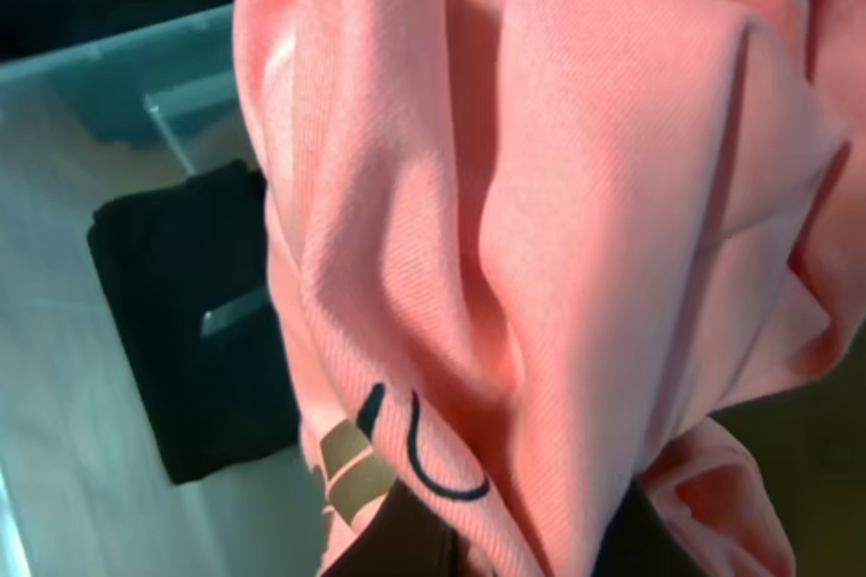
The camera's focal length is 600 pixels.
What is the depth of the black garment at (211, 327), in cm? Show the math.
Real size ≈ 16.8 cm
Edges: (169, 189), (251, 458)
Size in pixels = √((251 - 169)² + (458 - 189)²) = 281 px
Distance = focal length · real size / size in pixels = 600 · 16.8 / 281 = 35.9 cm
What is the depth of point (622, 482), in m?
0.068
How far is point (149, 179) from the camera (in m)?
0.365
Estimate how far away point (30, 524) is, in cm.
34.1
